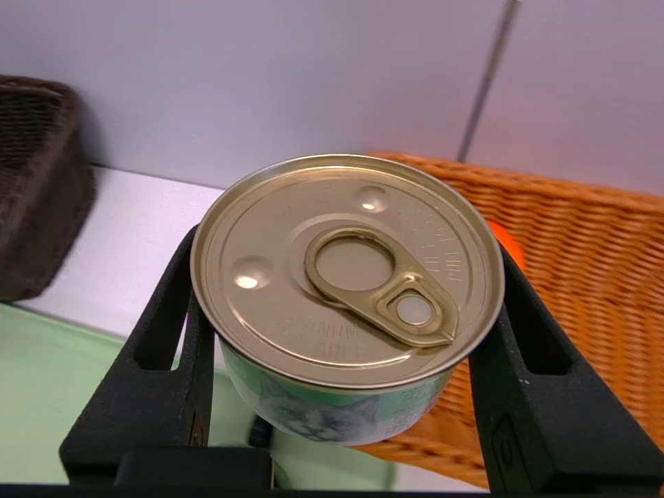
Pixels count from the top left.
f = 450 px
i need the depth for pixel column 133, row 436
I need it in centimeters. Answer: 6.8 centimeters
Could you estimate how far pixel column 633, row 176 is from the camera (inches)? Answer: 12.0 inches
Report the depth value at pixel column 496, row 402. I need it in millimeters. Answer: 91 millimeters
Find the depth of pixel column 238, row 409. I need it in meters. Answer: 0.317 meters
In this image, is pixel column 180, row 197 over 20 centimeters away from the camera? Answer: yes
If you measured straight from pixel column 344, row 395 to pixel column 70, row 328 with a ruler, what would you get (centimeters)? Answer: 33.9 centimeters
